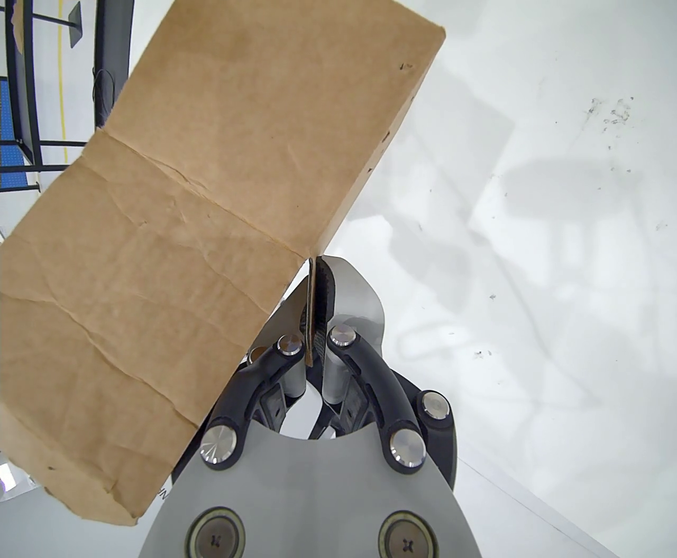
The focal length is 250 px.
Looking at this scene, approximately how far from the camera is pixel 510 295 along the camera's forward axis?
0.192 m

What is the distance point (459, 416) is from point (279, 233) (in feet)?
0.887

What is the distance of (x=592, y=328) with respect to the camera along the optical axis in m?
0.166

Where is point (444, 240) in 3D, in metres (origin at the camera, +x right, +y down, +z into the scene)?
(0.102, -0.026, 0.209)

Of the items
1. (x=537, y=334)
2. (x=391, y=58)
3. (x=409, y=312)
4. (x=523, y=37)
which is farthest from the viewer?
(x=409, y=312)

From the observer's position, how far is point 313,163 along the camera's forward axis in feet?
0.251

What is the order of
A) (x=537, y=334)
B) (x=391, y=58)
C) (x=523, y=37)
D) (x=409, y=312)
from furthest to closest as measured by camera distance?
(x=409, y=312) > (x=537, y=334) > (x=523, y=37) > (x=391, y=58)

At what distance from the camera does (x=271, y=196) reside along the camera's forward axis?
0.079m

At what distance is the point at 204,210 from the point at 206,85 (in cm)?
3.9

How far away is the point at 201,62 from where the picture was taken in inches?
2.99

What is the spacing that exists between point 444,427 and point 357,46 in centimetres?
11.0

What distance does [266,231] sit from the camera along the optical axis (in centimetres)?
7.9

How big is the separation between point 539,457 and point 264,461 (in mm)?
287

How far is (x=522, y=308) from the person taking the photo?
0.189 metres

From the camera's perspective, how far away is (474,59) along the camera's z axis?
6.46 inches

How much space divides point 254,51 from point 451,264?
7.79 inches

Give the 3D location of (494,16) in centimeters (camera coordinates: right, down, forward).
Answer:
(11.7, -17.2, 15.0)

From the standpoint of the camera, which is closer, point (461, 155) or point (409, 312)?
point (461, 155)

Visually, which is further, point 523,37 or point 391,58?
point 523,37

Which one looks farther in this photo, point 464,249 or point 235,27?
point 464,249

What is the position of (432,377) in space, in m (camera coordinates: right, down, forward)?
(0.110, 0.105, 0.247)

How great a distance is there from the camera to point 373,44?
0.232 ft

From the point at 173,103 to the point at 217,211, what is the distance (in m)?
0.037
